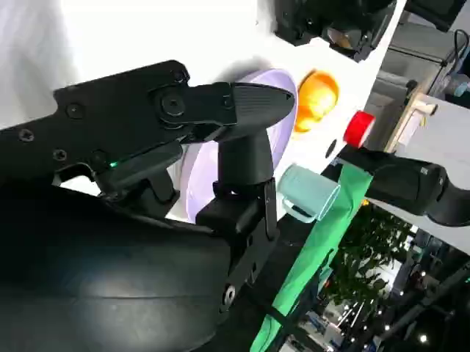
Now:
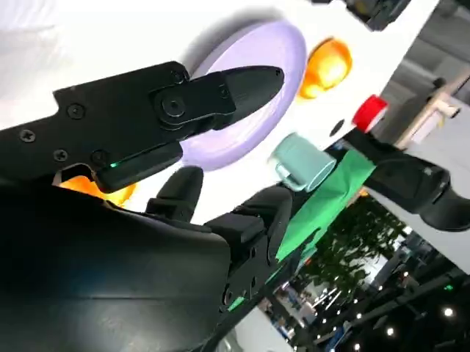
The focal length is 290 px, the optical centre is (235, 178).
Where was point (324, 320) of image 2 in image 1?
[352, 339]
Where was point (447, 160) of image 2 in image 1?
[440, 156]
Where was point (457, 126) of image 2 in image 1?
[439, 122]
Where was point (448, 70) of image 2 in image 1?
[416, 71]
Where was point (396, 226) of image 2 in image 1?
[402, 228]
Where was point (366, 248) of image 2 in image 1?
[378, 256]
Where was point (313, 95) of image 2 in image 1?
[307, 128]
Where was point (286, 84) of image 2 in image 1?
[281, 124]
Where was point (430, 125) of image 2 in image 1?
[413, 125]
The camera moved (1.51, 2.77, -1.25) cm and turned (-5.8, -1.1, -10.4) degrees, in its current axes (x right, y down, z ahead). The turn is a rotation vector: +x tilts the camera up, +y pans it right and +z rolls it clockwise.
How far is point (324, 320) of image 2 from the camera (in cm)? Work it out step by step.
Same point in image 1: (352, 339)
Lens distortion: small
Without the rotation = (352, 339) rotated by (5.8, 1.1, 10.4) degrees = (325, 321)
Disparity in x = 325 - 324 = 1 px, too small to triangulate
Estimated depth ≈ 474.7 cm
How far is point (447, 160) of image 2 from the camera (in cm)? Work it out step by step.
Same point in image 1: (440, 156)
Lens distortion: small
Without the rotation = (440, 156) rotated by (5.8, 1.1, 10.4) degrees = (453, 165)
Disparity in x = 453 - 447 = 6 px, too small to triangulate
Estimated depth ≈ 211.5 cm
